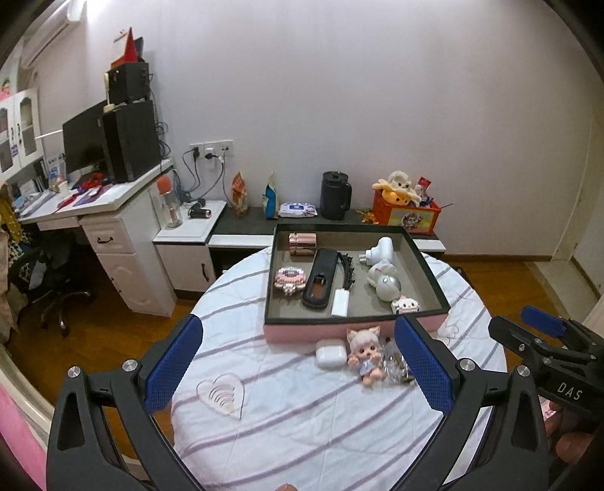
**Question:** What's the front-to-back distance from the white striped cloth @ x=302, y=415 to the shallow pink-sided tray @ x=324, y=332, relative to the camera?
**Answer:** 0.070 meters

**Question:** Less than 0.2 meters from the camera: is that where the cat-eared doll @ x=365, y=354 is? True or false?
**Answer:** false

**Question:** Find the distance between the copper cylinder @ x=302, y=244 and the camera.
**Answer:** 0.454 meters

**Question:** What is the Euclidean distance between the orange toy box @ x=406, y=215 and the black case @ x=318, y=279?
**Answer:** 0.855 meters

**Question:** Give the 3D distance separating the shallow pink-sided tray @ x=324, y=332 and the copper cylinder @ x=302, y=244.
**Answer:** 0.197 meters

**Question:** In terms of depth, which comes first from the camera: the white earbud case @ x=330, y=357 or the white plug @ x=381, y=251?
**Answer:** the white earbud case

